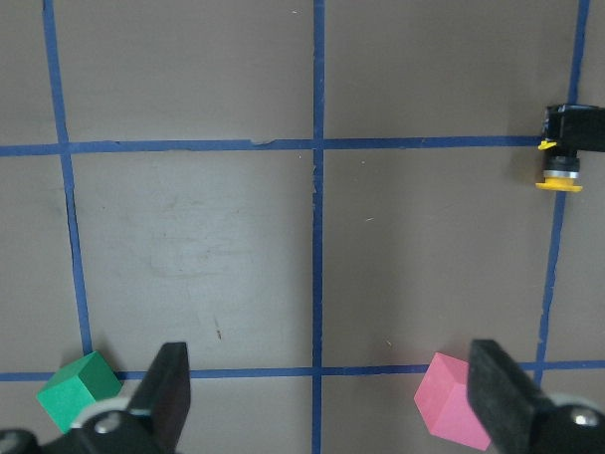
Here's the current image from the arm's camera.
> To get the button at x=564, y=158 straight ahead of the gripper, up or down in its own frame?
up
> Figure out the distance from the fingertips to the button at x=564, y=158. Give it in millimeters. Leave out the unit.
365
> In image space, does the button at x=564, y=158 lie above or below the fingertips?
above
